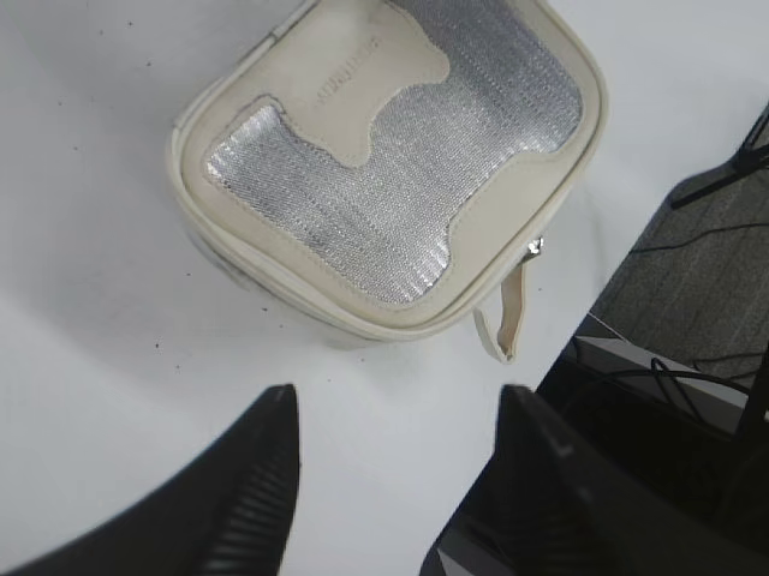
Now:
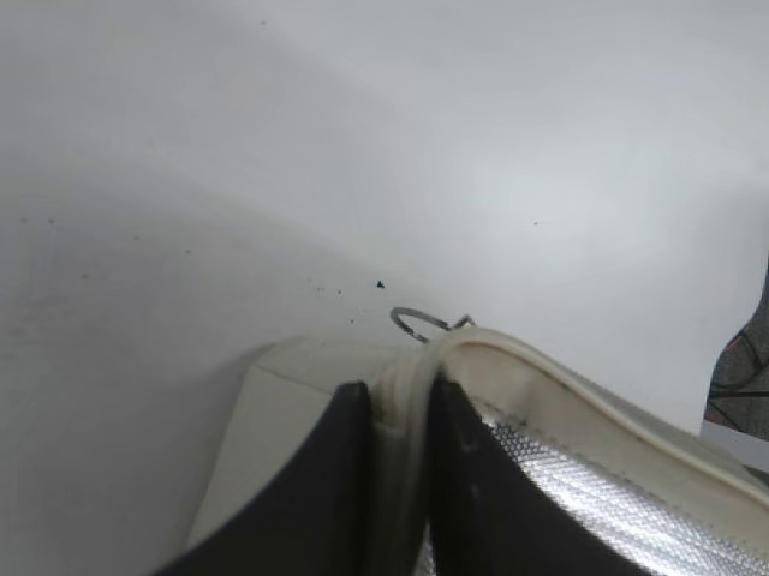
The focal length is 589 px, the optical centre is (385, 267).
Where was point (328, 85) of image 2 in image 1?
out of view
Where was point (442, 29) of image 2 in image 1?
out of view
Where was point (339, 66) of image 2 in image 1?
out of view
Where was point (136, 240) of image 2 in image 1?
out of view
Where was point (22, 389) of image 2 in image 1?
[209, 29]
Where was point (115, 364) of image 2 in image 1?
[259, 33]
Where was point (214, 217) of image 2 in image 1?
out of view
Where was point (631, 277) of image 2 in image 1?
[623, 101]
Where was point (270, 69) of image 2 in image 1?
out of view
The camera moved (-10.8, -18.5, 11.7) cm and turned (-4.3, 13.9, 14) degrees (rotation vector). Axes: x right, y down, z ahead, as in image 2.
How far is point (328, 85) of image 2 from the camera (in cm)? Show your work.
Same point in image 1: out of view, so can't triangulate
Depth by eye ≈ 27.7 cm
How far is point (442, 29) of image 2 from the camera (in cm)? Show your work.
Same point in image 1: out of view, so can't triangulate
Depth by eye ≈ 30.3 cm
